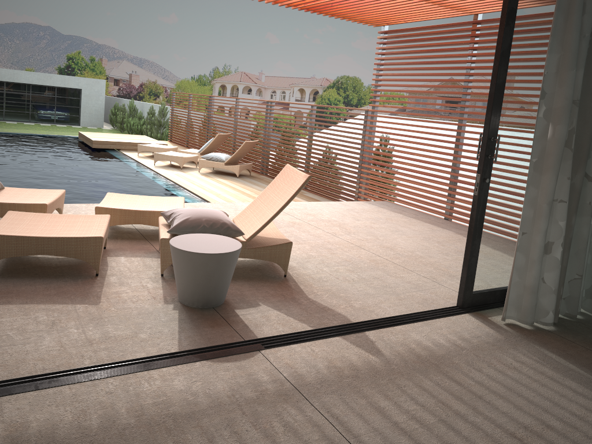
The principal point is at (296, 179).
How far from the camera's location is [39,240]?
3.51 metres

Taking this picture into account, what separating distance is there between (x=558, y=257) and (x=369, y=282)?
1.40 meters

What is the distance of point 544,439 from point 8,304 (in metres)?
2.95

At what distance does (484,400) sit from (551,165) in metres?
1.62

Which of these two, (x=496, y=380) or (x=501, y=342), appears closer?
(x=496, y=380)

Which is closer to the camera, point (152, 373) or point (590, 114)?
point (152, 373)

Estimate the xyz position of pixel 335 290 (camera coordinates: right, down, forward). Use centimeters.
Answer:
(30, 85, 388)

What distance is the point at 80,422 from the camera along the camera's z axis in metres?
2.03

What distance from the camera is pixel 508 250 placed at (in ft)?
12.8

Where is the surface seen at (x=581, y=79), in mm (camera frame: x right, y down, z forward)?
(1862, -650, 3333)

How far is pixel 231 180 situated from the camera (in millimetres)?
10665

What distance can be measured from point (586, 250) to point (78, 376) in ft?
11.0

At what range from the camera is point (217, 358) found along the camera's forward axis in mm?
2638

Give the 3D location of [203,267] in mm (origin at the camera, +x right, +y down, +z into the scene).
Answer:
(-576, 552, 3193)

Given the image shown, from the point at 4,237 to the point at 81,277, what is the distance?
0.57 meters

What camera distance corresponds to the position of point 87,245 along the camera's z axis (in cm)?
361

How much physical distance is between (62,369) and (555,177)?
309 centimetres

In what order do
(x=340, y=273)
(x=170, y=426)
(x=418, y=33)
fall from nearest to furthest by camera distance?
(x=170, y=426) → (x=340, y=273) → (x=418, y=33)

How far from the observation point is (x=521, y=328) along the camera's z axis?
3.46 m

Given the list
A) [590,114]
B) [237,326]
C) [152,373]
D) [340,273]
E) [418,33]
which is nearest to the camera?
[152,373]

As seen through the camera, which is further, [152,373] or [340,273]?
[340,273]

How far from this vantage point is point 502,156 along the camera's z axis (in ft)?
12.1

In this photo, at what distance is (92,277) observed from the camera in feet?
11.9
